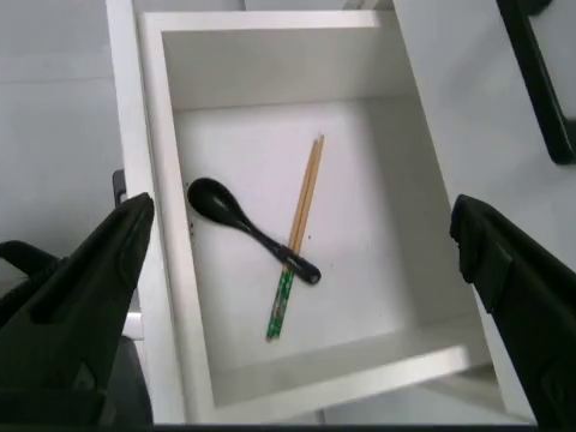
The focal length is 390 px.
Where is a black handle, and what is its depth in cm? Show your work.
Position in the image: (307, 271)
Opposite edges: (254, 232), (318, 280)
Span in the image = sqrt((318 - 254)^2 + (280 - 232)^2) = 80 px
Physical span ≈ 8.7 cm
Depth = focal length * physical span / span in the image = 390 * 8.7 / 80 = 42.4 cm
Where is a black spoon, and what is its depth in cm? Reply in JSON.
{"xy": [214, 203], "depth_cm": 42.2}
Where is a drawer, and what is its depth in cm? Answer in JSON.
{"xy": [240, 83], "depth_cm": 41.4}
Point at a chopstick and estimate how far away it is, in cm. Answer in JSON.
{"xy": [312, 166], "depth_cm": 45.8}
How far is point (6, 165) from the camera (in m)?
0.772
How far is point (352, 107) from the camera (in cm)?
48.7
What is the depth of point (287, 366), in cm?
36.1
